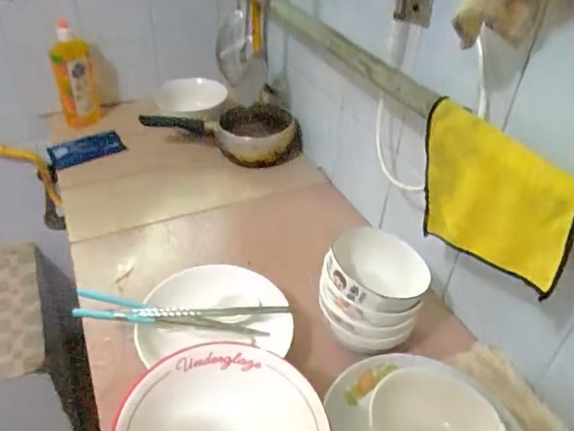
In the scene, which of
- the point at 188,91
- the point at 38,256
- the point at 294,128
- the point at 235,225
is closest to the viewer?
the point at 235,225

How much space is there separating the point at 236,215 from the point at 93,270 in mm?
274

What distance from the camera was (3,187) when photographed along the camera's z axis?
41.29 inches

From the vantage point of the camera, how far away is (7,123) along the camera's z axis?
0.980m

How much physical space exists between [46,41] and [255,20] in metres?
0.398

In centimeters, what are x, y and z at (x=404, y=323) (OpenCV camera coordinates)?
(12.6, 11.7, 56.0)

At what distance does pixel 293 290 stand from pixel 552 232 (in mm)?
457

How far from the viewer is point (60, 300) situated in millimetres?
1120

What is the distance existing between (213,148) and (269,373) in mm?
585

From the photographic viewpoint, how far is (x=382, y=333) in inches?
22.14

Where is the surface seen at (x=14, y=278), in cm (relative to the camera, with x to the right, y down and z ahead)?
(-65.9, 15.4, 113.3)

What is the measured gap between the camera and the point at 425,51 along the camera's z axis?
60.5 cm

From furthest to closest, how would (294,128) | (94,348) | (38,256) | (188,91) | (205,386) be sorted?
(38,256) → (188,91) → (294,128) → (94,348) → (205,386)

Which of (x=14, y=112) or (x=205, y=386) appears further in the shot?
(x=14, y=112)

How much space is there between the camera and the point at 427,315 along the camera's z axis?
674mm

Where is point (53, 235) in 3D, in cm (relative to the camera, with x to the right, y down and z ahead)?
(-56.4, 4.9, 113.4)

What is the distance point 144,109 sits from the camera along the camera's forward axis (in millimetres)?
1016

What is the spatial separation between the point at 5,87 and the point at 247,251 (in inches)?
24.02

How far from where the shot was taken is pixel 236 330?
59.7cm

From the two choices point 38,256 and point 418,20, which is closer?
point 418,20

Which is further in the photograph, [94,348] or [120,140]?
[120,140]

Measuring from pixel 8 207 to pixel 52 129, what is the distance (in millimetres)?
217

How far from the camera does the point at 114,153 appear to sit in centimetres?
95.9
